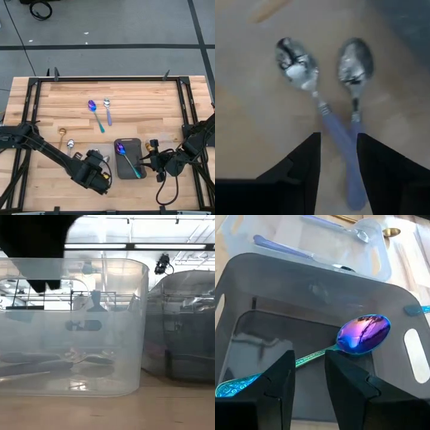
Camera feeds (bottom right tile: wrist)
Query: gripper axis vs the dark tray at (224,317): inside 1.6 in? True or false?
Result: False.
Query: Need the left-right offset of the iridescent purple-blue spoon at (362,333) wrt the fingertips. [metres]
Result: Right by 0.065 m.
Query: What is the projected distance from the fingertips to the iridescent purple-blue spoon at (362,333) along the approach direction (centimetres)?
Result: 10.3 cm.
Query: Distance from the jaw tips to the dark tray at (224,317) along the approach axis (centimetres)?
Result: 8.0 cm.
